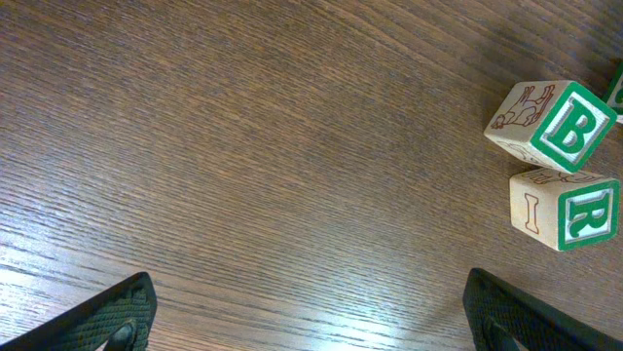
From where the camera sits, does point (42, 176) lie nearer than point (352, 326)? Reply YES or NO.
YES

